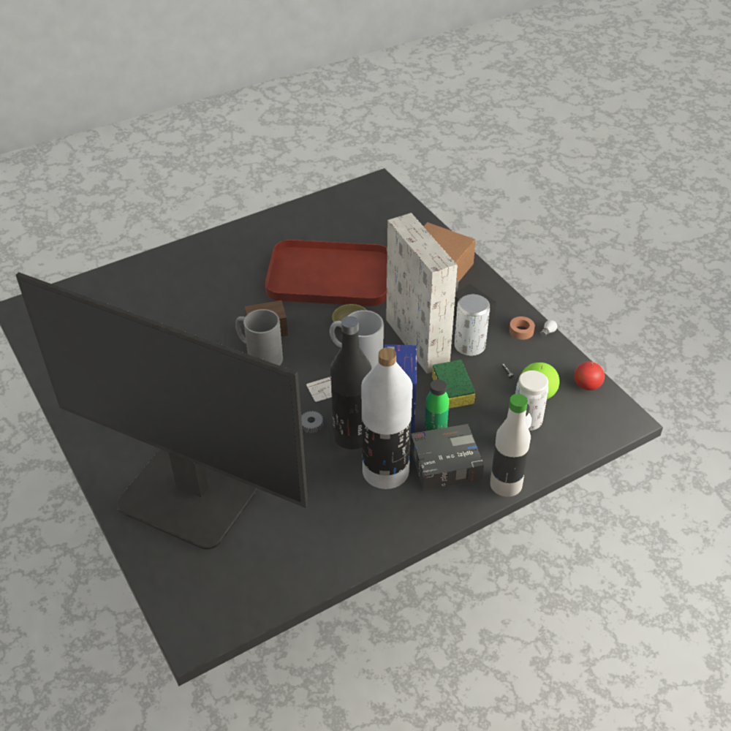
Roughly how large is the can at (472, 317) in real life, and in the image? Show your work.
Real size ≈ 13.3 cm
Opposite edges: (468, 355), (475, 294)
Size in the image = √((475 − 468)² + (355 − 294)²) = 61 px
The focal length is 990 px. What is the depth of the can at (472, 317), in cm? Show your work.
Distance = focal length × real size ÷ size in the image = 990 × 13.3 ÷ 61 = 215.9 cm
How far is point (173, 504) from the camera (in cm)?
182.3
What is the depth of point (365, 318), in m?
2.06
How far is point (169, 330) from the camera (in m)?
1.51
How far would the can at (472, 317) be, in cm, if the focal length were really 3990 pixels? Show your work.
Distance = focal length × real size ÷ size in the image = 3990 × 13.3 ÷ 61 = 870.0 cm
